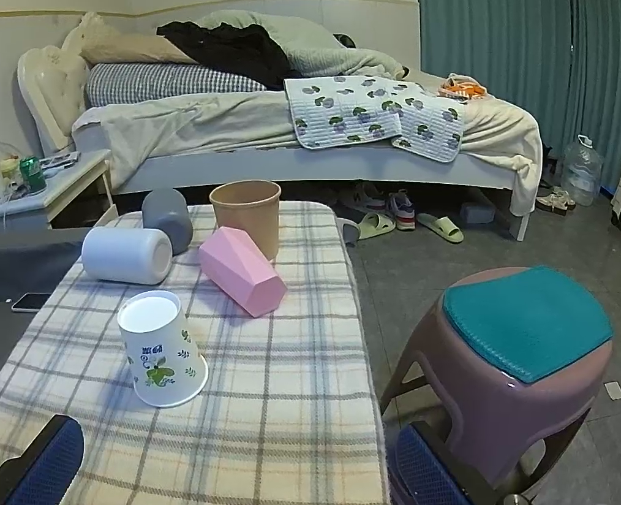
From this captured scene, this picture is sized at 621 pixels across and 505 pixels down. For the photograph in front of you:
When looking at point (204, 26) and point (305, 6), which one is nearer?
point (204, 26)

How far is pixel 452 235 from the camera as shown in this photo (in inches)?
61.62

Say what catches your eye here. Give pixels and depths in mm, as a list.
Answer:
- purple stool (505,384): 379 mm
- plaid tablecloth (193,488): 221 mm

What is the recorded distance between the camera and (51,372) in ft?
0.996

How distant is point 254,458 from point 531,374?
33.5cm

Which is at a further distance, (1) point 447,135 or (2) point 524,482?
(1) point 447,135

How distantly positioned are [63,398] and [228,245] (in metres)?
0.233

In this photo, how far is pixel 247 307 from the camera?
14.72 inches

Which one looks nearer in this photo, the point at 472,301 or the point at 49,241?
the point at 472,301

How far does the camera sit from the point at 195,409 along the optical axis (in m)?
0.285

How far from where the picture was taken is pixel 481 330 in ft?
1.441

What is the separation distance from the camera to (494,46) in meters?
2.502

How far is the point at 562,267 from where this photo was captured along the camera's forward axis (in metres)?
1.475

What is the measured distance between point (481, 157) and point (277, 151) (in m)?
0.811

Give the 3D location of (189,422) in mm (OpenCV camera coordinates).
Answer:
(-96, 138, 273)

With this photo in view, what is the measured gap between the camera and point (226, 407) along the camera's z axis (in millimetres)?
288

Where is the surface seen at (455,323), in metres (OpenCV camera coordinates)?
(0.188, 0.083, 0.451)

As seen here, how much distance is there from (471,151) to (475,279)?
103.4 cm
